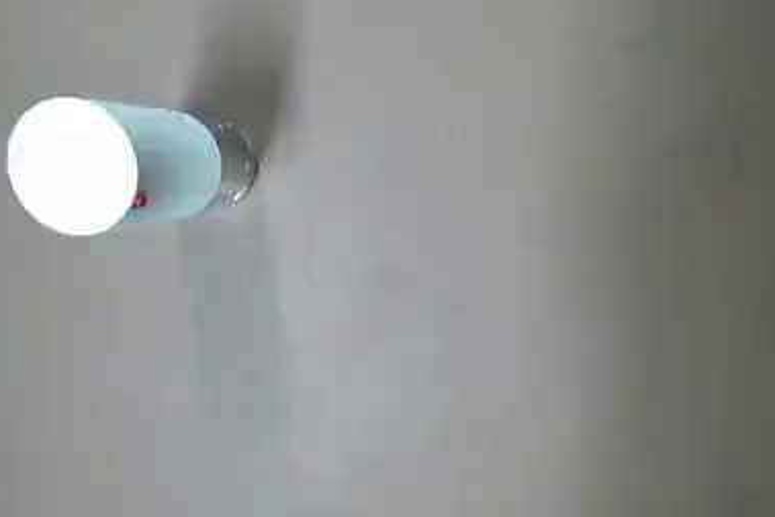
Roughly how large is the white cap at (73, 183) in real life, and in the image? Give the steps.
Physical span ≈ 5.8 cm
Opposite edges: (73, 99), (73, 233)
Span in the image = 233 − 99 = 134 px
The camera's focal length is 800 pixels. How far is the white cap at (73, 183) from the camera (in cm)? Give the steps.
Depth = focal length × physical span / span in the image = 800 × 5.8 / 134 = 34.6 cm
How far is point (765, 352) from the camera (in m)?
0.532
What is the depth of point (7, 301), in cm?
54.7
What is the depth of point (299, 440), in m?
0.564
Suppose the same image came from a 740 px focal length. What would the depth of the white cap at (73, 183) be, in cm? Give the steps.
Depth = focal length × physical span / span in the image = 740 × 5.8 / 134 = 32.0 cm
